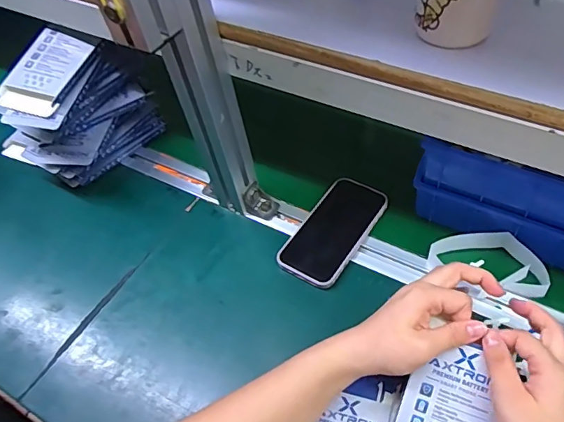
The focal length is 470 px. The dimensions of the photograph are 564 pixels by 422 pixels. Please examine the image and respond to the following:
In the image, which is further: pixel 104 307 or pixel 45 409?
pixel 104 307

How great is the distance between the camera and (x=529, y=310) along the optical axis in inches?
15.29

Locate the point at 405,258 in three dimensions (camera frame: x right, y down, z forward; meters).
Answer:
(0.150, 0.058, 0.547)

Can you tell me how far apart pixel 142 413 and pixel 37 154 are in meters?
0.354

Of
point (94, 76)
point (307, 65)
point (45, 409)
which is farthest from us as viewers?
point (94, 76)

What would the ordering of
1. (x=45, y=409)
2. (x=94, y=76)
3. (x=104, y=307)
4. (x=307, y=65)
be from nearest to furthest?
1. (x=307, y=65)
2. (x=45, y=409)
3. (x=104, y=307)
4. (x=94, y=76)

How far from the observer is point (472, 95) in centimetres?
34.4

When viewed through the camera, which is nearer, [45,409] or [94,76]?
[45,409]

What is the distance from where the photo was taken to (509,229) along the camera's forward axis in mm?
477

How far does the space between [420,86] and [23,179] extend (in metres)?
0.598

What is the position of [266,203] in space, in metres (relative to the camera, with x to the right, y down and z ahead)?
(-0.016, -0.008, 0.594)

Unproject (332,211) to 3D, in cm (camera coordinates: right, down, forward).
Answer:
(6.4, 0.1, 56.6)

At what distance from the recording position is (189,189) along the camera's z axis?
2.100 ft

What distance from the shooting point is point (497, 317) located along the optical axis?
1.524 ft

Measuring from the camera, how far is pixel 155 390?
0.473 m

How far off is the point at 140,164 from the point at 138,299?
0.734ft

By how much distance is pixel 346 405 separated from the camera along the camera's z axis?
0.421 m

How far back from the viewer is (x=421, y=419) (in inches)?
14.43

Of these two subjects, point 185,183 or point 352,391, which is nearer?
point 352,391

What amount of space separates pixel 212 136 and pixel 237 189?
0.274ft

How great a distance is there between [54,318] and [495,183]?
50.0 cm

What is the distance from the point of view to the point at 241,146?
53.7 cm

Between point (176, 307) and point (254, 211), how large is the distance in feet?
0.490
